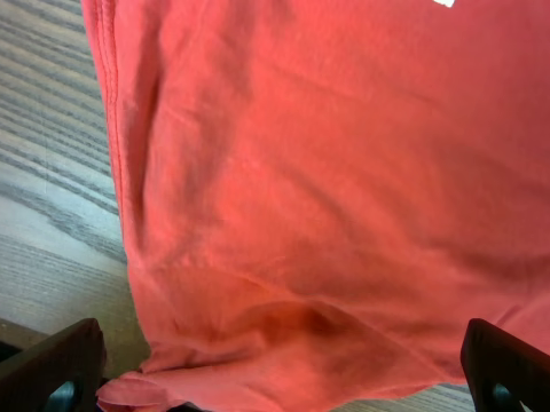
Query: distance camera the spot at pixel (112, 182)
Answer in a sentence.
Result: That's 8.2 inches.
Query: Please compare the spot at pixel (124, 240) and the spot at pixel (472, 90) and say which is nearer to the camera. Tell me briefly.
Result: Closer: the spot at pixel (472, 90)
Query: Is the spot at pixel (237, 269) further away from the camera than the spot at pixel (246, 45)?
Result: yes
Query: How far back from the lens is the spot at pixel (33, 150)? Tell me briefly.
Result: About 8.2 inches from the camera.
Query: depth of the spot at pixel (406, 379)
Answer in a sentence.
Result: The spot at pixel (406, 379) sits about 8.9 inches away.
